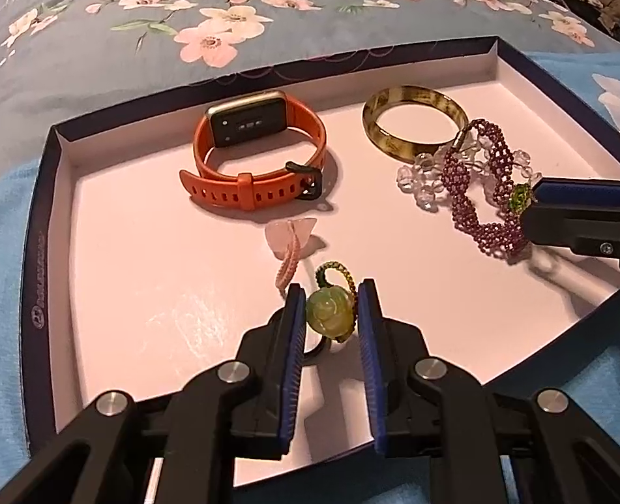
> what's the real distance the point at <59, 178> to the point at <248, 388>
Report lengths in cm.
Estimated: 16.2 cm.
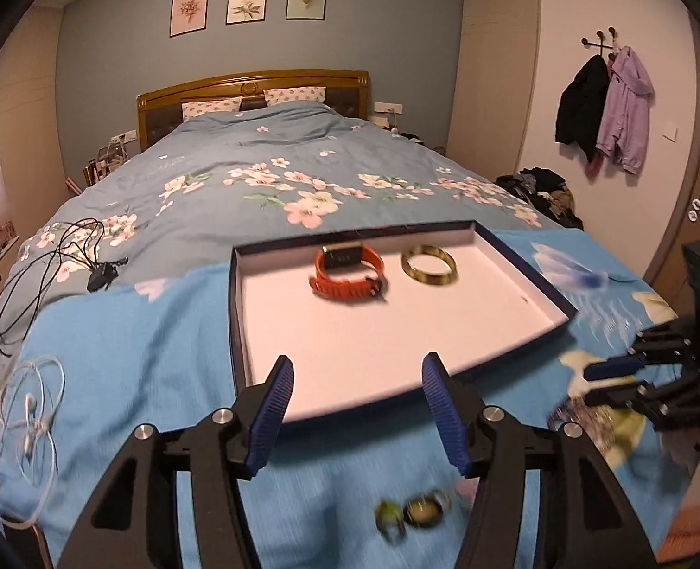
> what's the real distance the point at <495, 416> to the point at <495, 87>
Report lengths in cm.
Estimated: 242.3 cm.
